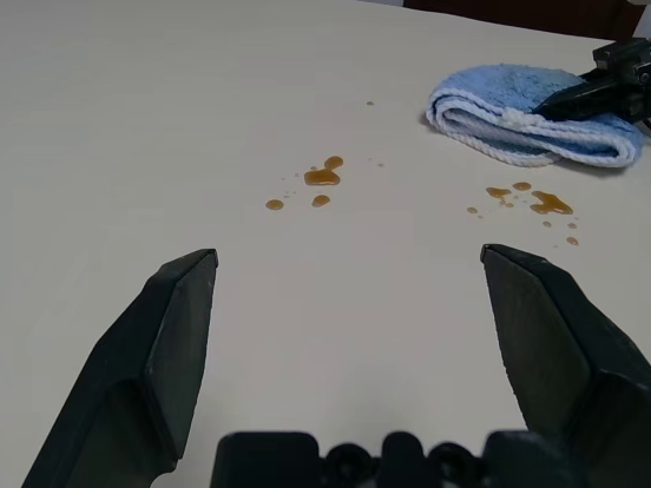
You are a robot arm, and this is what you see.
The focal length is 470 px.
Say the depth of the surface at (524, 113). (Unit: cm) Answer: Maybe 39.2 cm.
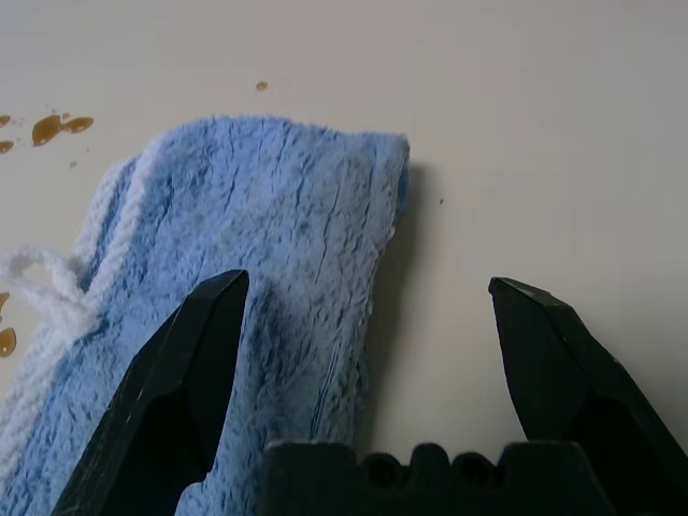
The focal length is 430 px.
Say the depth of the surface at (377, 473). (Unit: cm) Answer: Maybe 6.2 cm.
